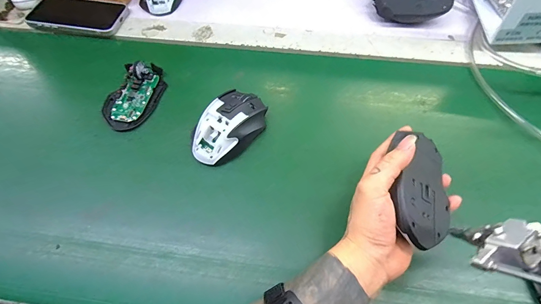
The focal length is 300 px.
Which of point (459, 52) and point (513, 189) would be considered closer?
point (513, 189)

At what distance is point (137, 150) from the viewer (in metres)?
0.412

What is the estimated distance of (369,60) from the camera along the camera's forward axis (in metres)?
0.475

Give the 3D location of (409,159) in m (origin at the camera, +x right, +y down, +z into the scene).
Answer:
(0.121, 0.007, 0.263)

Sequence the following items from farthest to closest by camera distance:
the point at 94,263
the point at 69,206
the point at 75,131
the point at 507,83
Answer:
the point at 507,83
the point at 75,131
the point at 69,206
the point at 94,263

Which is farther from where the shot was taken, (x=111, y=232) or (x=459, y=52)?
(x=459, y=52)

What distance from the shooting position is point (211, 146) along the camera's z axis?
0.387 m

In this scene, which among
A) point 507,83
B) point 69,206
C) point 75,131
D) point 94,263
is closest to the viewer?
point 94,263

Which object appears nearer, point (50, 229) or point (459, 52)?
point (50, 229)

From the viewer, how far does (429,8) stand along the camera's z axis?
0.484 meters

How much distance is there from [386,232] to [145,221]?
27.0 centimetres

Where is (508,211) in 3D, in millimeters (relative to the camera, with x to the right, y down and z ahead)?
(280, 70, 354)

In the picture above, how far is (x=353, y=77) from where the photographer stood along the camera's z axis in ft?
1.515

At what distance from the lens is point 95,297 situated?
1.036ft

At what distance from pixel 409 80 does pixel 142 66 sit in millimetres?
406

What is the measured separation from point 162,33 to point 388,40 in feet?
1.240

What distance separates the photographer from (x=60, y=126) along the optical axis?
41.9 cm

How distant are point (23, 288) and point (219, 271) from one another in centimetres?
21.3

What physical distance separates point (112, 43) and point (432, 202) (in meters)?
0.521

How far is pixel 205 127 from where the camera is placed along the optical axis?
1.262ft

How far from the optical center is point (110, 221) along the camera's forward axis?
1.183ft

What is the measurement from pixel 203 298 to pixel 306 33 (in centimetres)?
42.1

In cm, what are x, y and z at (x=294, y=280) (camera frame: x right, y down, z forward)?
(2.1, 11.4, 26.6)
